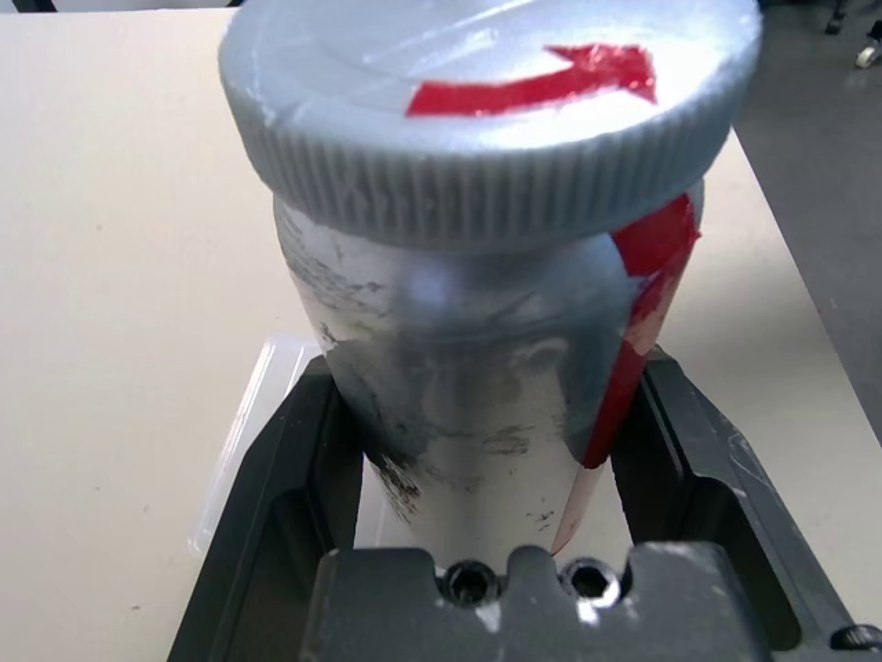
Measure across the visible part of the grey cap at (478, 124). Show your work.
Actual size ≈ 5.6 cm
Edges: (237, 124), (729, 124)
Size in pixels = 729 - 237 = 492 px
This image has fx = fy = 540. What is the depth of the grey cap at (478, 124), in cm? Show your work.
Distance from the camera = focal length · actual size / size in pixels = 540 · 5.6 / 492 = 6.1 cm
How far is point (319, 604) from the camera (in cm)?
6.5
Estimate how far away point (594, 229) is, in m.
0.062
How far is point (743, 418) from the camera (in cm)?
24.1
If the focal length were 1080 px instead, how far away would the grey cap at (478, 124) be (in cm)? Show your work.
Distance from the camera = focal length · actual size / size in pixels = 1080 · 5.6 / 492 = 12.3 cm
